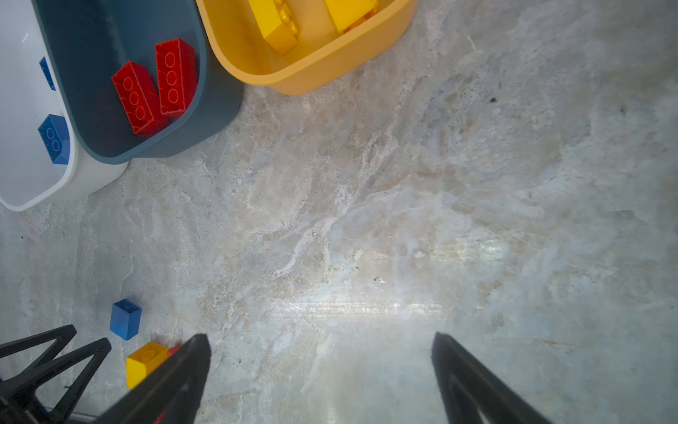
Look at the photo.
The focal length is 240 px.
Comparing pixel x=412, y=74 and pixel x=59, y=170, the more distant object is pixel x=59, y=170.
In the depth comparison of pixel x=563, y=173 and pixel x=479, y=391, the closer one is pixel x=479, y=391.
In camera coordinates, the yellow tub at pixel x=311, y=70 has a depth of 0.172 metres.
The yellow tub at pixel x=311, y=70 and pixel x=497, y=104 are 0.145 metres apart.
